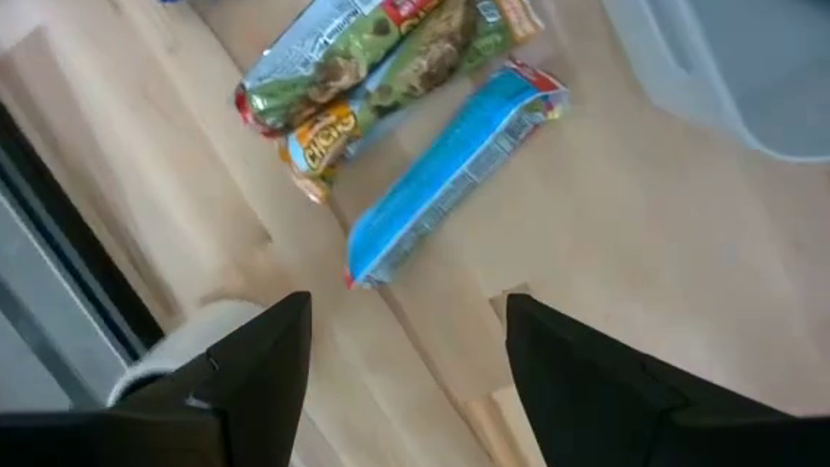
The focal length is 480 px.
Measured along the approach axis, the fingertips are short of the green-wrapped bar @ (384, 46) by 12.5 centimetres.
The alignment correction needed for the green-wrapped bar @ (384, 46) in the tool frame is 0.2 centimetres left and 6.0 centimetres up.
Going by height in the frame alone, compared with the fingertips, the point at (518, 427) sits lower.
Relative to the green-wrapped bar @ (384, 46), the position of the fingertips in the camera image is lower.
